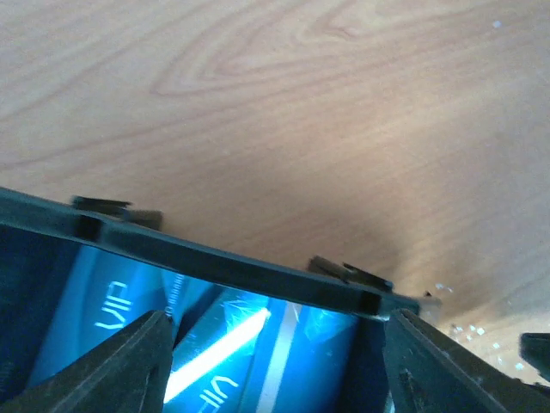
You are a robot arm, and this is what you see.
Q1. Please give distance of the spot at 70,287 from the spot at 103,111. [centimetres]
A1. About 9 centimetres.

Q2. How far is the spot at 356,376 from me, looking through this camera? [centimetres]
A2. Around 17 centimetres.

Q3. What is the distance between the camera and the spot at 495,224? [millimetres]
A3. I'd estimate 192 millimetres.

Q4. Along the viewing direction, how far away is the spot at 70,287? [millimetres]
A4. It's roughly 155 millimetres from the lens.

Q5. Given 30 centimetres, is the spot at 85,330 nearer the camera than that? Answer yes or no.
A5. Yes.

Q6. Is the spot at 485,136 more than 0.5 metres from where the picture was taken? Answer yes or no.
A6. No.

